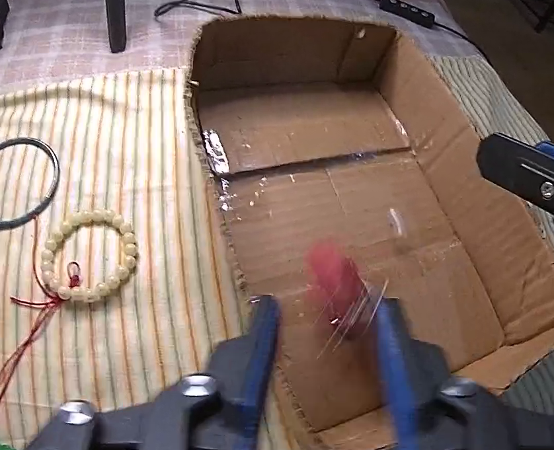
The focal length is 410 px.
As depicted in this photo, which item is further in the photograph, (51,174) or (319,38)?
(319,38)

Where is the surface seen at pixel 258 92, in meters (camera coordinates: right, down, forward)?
(-0.016, -0.100, 0.298)

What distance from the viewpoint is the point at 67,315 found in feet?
0.656

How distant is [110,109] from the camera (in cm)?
27.1

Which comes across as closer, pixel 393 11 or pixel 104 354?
pixel 104 354

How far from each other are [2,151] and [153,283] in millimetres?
152

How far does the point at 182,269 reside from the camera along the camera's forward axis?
22.6 cm

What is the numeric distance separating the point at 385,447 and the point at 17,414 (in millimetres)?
182

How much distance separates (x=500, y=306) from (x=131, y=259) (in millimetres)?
234

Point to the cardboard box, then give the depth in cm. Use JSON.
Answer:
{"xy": [447, 176], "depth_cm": 27.3}

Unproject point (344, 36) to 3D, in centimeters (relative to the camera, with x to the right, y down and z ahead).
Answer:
(4.9, -14.4, 28.6)

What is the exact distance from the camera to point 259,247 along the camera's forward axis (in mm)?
239

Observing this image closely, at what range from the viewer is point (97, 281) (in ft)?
0.697

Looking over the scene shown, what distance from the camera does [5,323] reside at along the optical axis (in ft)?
0.618

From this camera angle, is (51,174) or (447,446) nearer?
(447,446)

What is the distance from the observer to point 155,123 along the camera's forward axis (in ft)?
0.902

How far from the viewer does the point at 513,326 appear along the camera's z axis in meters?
0.230

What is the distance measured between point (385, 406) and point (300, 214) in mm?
126
